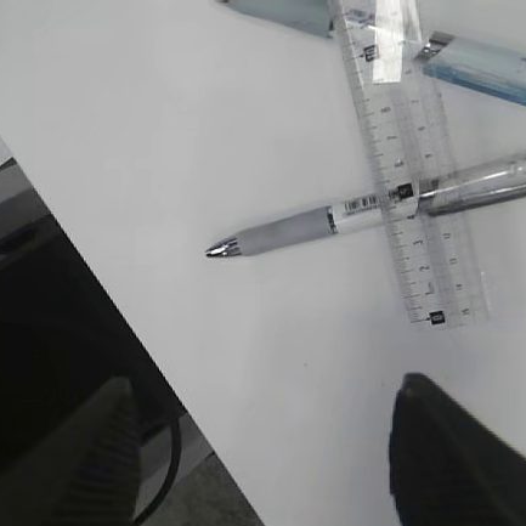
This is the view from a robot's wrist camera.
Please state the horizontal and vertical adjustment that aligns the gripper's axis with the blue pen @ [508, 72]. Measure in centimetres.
8.7 cm right, then 4.9 cm up
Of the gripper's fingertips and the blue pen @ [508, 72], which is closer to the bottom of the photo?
the gripper's fingertips
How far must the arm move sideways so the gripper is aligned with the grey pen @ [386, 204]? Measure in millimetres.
50 mm right
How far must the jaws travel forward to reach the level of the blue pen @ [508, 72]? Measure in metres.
0.114 m
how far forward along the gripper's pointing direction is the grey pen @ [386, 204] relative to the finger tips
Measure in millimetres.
115 mm
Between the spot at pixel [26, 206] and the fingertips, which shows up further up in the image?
the spot at pixel [26, 206]
